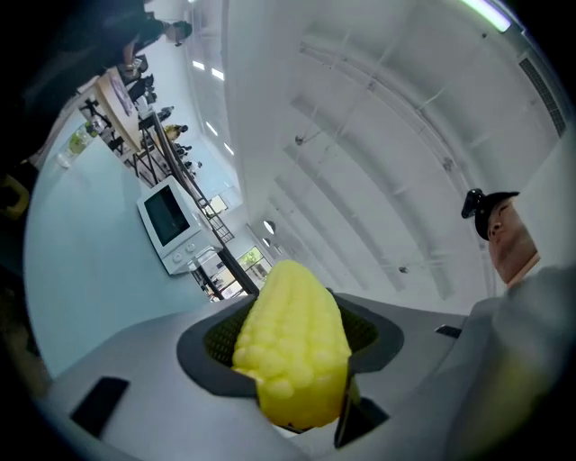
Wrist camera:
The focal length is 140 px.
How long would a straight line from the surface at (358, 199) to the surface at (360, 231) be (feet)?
That's roughly 3.1 feet.
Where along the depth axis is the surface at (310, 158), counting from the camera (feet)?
Looks like 10.8 feet.
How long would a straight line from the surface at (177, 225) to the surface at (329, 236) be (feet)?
About 14.3 feet, straight-line.
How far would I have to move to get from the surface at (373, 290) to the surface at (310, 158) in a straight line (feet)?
The distance is about 15.9 feet.
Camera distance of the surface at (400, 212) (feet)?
Roughly 7.0 feet from the viewpoint.
